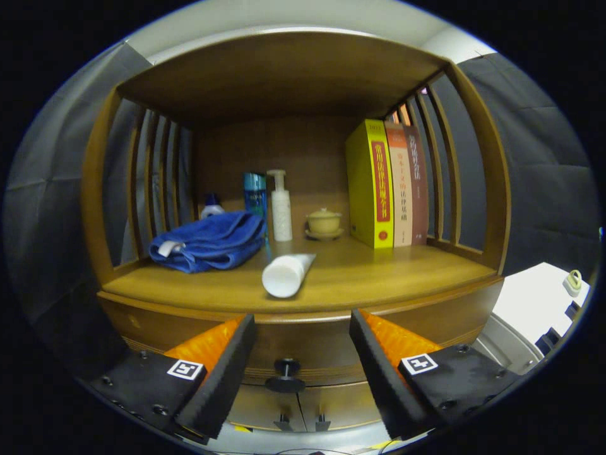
### Which sits closer to the camera, the blue bottle near (x=255, y=193) or the folded blue towel near (x=210, y=241), in this frame?
The folded blue towel.

### Guess how far the small lidded cup near (x=324, y=222) is from the lens.
0.44 m.

### Next: depth of the white pump bottle near (x=280, y=205) minus depth of the white tube near (x=287, y=273).
0.29 m.

### What depth would a depth sensor at the camera report for pixel (x=327, y=117)?
0.47 m.

### Is the separation between pixel (x=334, y=217) and the camera under 0.61 m? Reply YES or NO.
YES.

### what depth is pixel (x=338, y=152) at
0.48 m.

### Let me know the depth of pixel (x=357, y=87).
0.31 m.

### Which is nearer to us in this shot, pixel (x=376, y=122) or pixel (x=251, y=102)?
Pixel (x=376, y=122).

